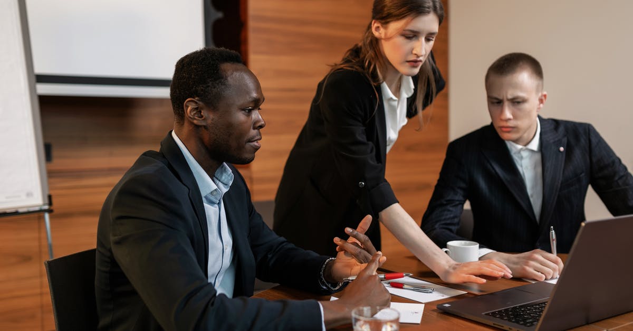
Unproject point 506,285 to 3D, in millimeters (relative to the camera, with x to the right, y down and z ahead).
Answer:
(464, 294, 1374)

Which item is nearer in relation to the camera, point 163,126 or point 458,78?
point 163,126

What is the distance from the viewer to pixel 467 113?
4.04m

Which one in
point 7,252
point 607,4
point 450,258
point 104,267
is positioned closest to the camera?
point 104,267

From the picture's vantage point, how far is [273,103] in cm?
333

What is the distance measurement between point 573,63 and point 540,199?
1.62 m

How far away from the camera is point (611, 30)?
3064 millimetres

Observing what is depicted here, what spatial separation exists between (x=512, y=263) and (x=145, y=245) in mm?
941

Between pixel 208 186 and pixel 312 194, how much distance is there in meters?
0.65

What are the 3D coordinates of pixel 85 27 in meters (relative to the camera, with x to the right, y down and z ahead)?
(-1.16, -0.69, 2.81)

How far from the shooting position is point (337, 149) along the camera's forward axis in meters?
1.69

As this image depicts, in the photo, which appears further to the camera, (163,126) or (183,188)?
(163,126)

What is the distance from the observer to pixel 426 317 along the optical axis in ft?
3.70

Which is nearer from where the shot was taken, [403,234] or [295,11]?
[403,234]

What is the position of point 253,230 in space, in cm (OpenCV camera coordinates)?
(-17, 18, 155)

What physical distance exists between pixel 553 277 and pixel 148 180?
3.31 ft

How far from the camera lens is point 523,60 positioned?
2.02 metres

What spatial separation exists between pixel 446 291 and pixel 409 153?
2.69 meters

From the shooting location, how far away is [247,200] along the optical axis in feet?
5.05

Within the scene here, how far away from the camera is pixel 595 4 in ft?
10.3

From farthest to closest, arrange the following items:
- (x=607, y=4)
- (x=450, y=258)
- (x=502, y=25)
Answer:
(x=502, y=25) > (x=607, y=4) > (x=450, y=258)

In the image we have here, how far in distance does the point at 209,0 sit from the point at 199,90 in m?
2.23

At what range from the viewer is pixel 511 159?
2.04 metres
